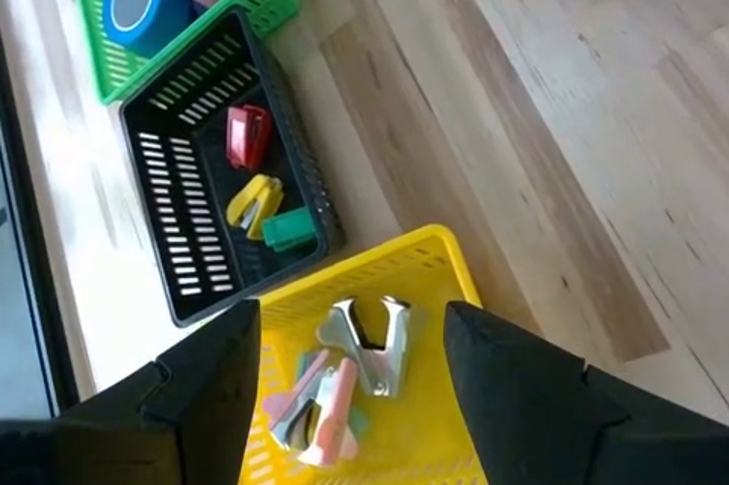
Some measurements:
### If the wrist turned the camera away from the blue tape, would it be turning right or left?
right

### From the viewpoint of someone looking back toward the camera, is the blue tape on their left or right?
right

